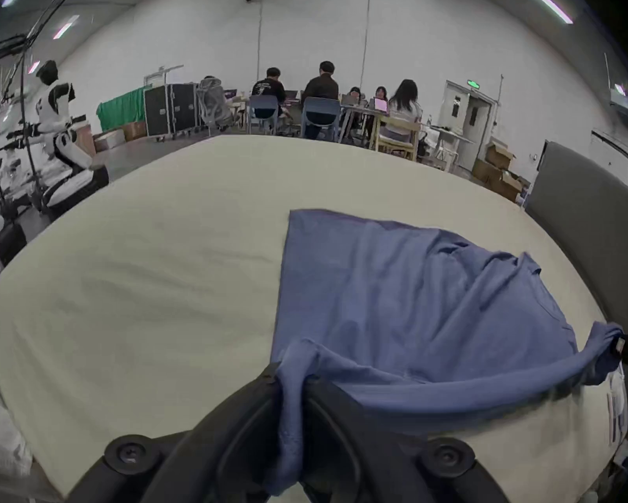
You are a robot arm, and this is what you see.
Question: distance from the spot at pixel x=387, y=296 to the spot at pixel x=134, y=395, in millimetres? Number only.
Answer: 322

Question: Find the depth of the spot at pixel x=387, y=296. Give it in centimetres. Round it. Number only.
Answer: 29

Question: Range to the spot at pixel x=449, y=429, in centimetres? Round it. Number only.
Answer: 12

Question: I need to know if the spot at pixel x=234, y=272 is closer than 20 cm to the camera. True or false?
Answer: false

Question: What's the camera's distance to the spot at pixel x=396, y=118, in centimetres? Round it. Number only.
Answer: 224

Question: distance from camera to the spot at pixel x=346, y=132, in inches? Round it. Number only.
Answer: 143

